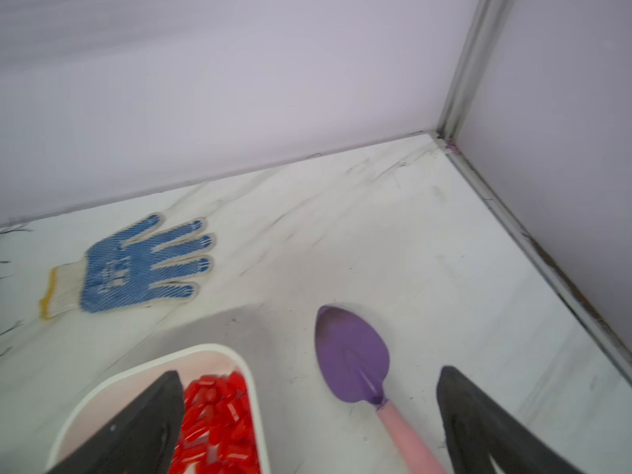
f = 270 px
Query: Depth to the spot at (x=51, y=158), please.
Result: 15.2 inches
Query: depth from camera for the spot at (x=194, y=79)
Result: 14.2 inches
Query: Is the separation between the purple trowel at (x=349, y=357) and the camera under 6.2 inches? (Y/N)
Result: N
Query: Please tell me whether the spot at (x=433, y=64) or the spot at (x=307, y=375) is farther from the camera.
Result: The spot at (x=433, y=64)
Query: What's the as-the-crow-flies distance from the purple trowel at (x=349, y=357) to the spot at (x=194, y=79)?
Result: 15.3 inches
